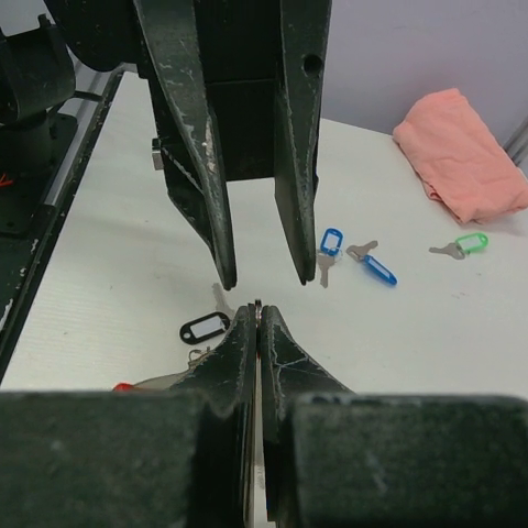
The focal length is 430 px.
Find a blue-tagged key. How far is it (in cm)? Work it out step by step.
Location: (382, 272)
Endpoints: (364, 257), (395, 283)
Size in the image = √((395 - 364)² + (283 - 257)²) = 40 px
Actual size ≈ 4.6 cm
Distance = focal length · actual size / size in the image = 430 · 4.6 / 40 = 49.4 cm
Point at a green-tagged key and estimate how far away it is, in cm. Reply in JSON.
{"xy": [472, 242], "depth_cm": 57.5}
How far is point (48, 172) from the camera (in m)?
0.447
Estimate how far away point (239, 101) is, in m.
0.182
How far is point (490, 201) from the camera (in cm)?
59.6
